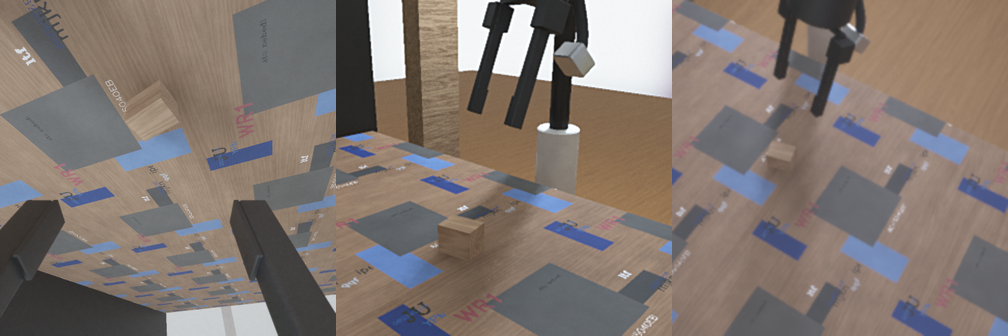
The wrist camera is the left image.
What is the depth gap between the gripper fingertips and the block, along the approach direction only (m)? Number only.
0.118
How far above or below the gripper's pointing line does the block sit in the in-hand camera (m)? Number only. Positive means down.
-0.013
